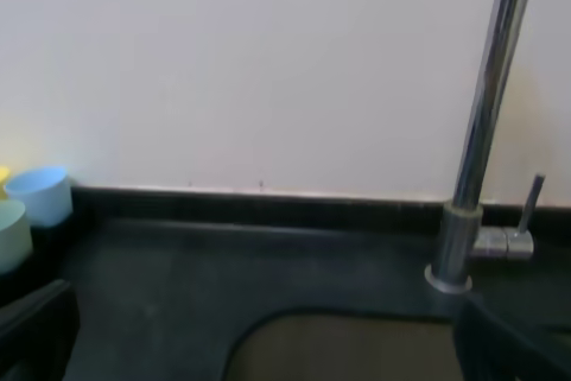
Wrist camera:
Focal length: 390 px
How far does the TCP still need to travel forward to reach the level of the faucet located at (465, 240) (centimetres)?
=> Roughly 24.3 cm.
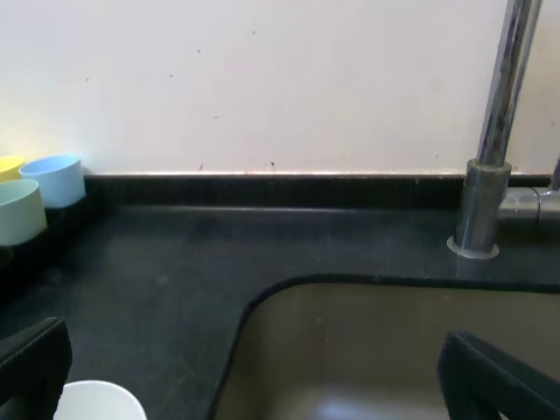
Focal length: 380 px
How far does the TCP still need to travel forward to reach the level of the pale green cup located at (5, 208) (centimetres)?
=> Roughly 27.2 cm.
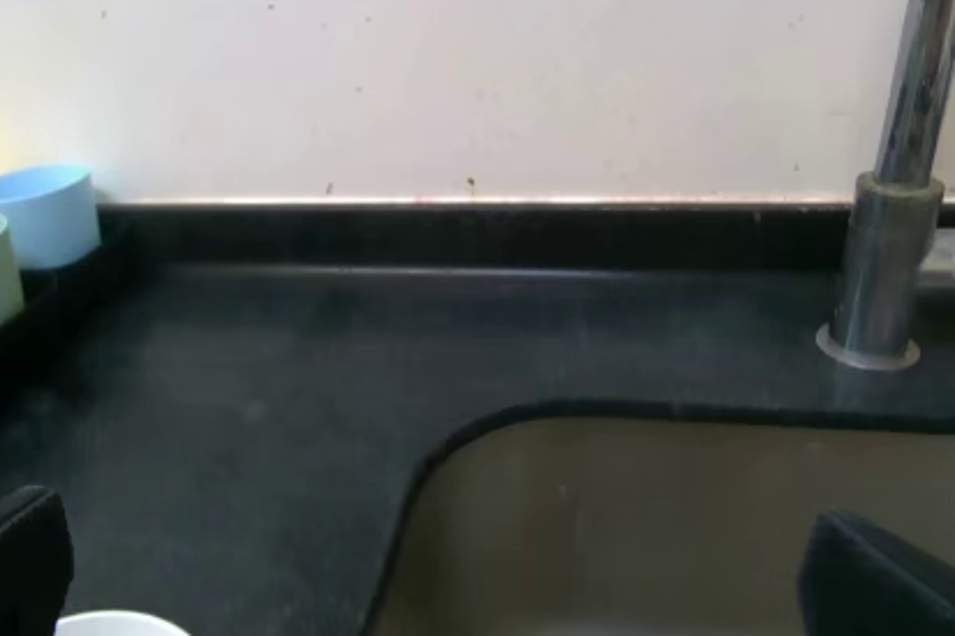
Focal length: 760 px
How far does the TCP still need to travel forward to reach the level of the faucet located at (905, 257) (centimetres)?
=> Roughly 25.2 cm.
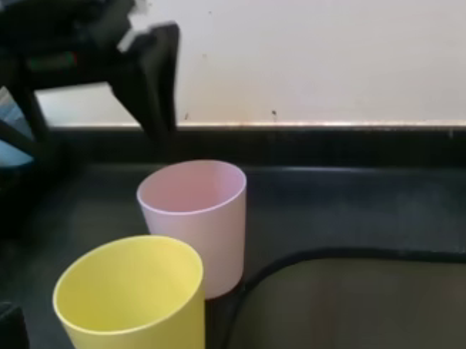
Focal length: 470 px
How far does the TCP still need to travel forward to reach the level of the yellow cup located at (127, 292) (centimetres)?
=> Roughly 13.1 cm.
